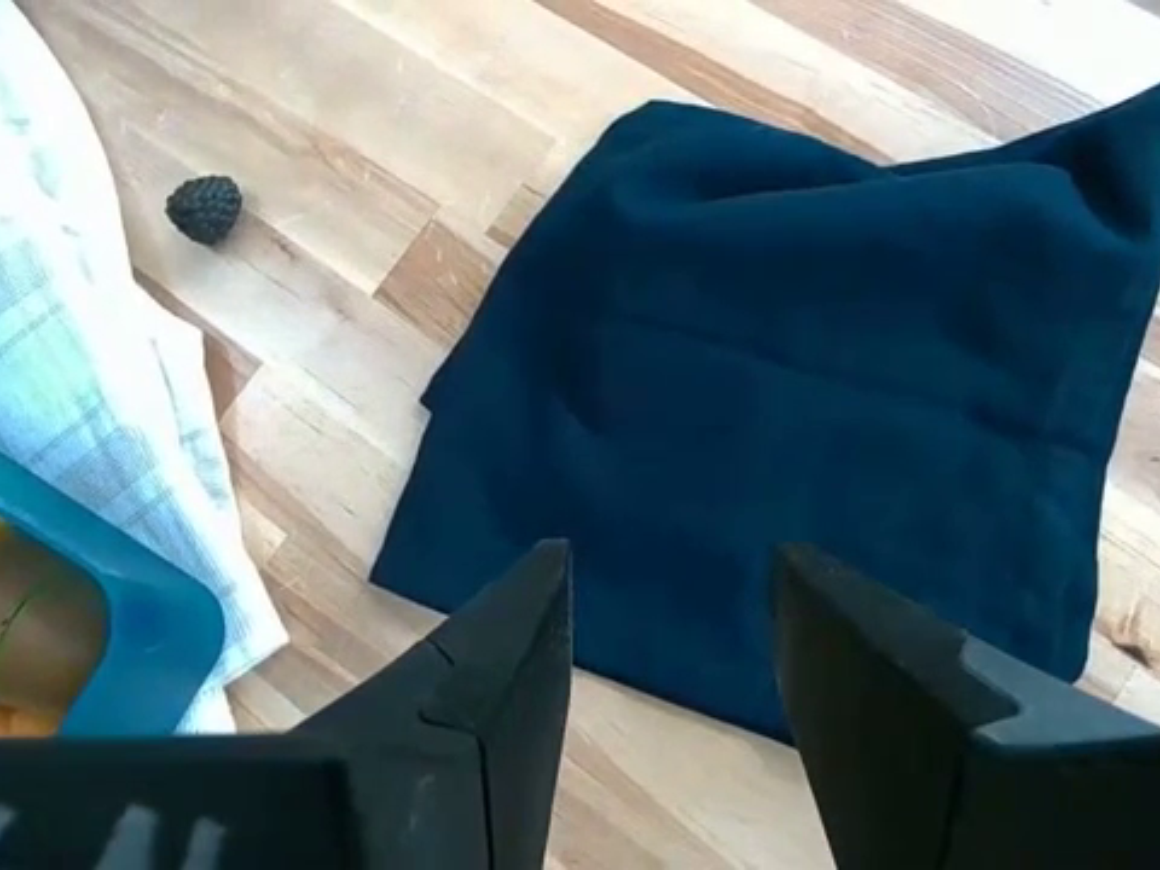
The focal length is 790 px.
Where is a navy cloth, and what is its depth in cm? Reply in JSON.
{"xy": [786, 385], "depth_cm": 26.3}
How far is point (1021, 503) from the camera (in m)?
0.257
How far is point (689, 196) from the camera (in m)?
0.260
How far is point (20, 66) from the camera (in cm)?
31.8
